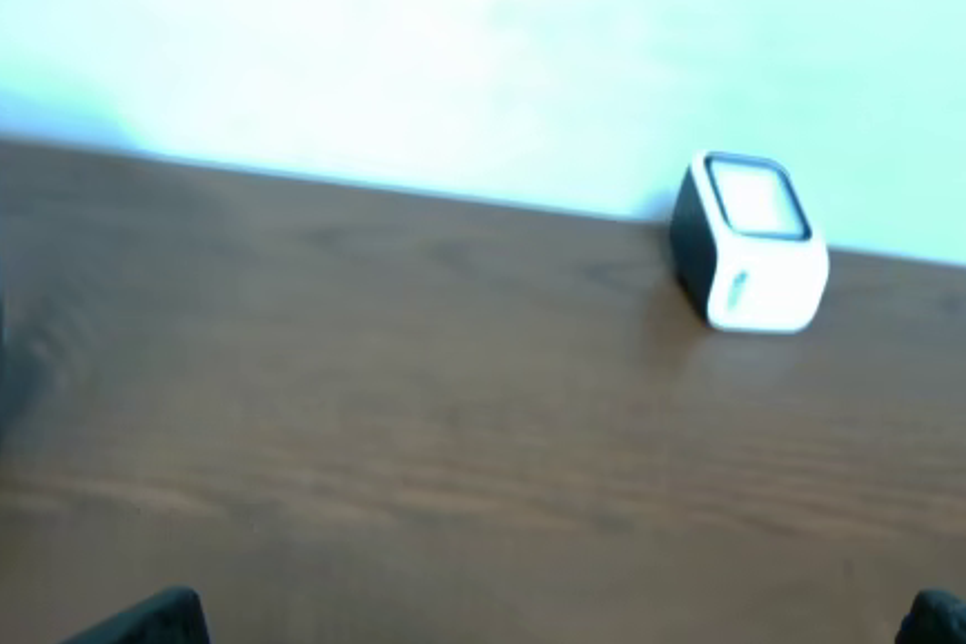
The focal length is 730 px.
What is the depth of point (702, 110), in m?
0.578
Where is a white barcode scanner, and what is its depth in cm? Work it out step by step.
Location: (746, 239)
Edge pixels: (671, 241), (822, 241)
Size in the image = 822 - 671 = 151 px
Real size ≈ 10.9 cm
Distance = focal length × real size / size in the image = 730 × 10.9 / 151 = 52.7 cm
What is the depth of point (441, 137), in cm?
56.5
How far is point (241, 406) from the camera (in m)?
0.354
